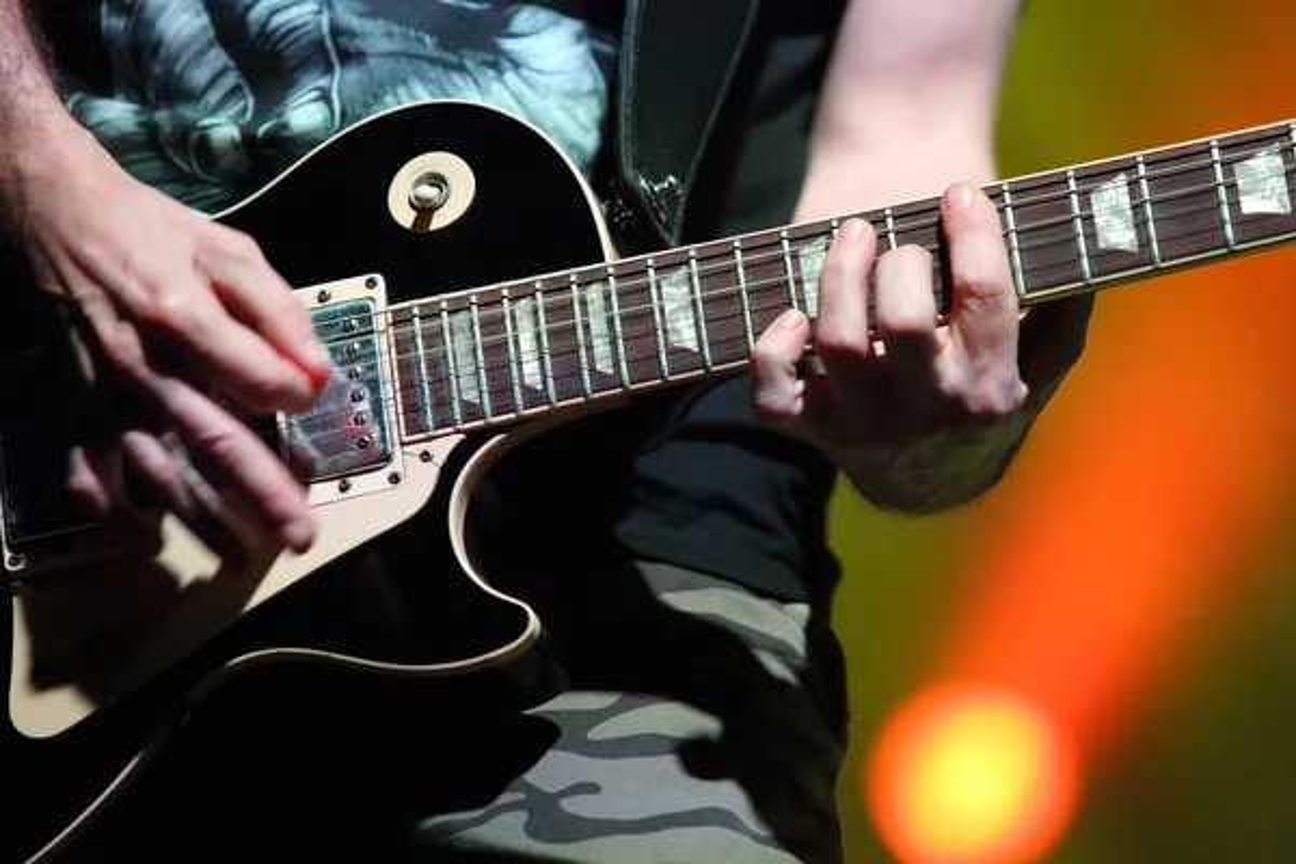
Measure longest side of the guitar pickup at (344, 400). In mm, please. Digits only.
69

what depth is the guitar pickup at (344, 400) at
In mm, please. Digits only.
785

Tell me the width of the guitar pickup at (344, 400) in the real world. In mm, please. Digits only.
41

